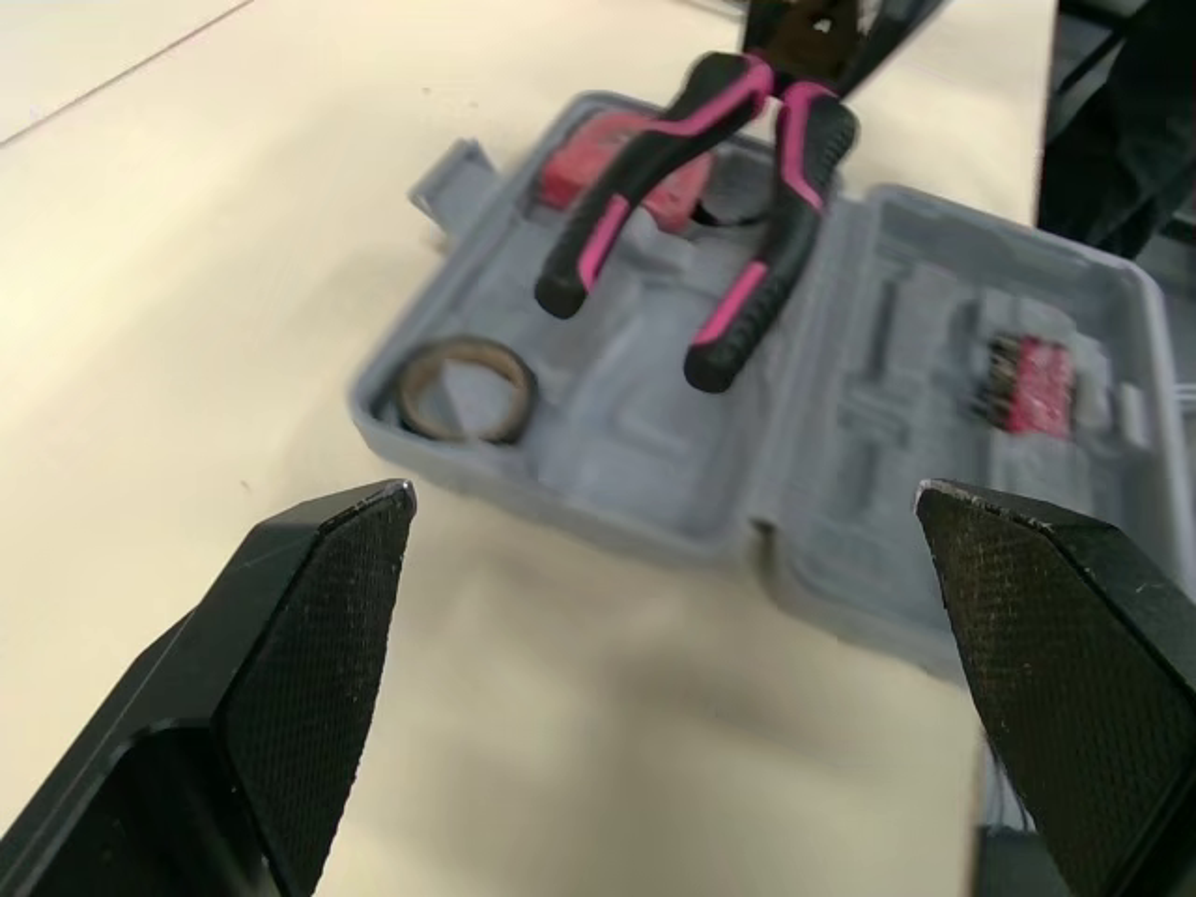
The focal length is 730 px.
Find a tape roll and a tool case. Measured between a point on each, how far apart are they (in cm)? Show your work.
Tape roll: pixel (421, 369), depth: about 22.3 cm
Tool case: pixel (804, 462), depth: about 21.4 cm
Gap across the image: about 11.8 cm
Depth gap = 22.3 - 21.4 = 0.9 cm
Distance = sqrt(gap across the image^2 + depth gap^2) = sqrt(11.8^2 + 0.9^2) = 11.8 cm
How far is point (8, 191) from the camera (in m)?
0.267
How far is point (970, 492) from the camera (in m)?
0.093
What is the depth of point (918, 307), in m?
0.269
